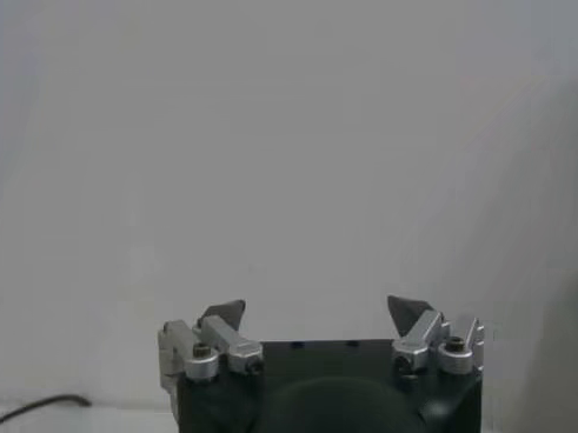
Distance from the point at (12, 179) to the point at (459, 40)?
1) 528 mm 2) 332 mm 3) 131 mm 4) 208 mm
1
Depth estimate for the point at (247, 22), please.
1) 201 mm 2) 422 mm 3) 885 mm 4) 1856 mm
2
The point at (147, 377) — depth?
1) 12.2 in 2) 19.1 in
2
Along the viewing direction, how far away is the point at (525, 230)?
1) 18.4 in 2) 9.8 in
1
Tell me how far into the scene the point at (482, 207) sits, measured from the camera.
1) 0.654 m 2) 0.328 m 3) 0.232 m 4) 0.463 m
4
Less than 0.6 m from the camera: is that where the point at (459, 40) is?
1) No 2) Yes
2
